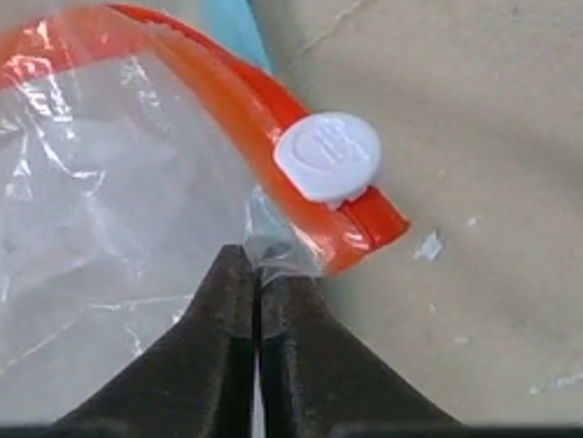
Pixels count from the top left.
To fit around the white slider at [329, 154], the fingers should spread 1.4 centimeters.
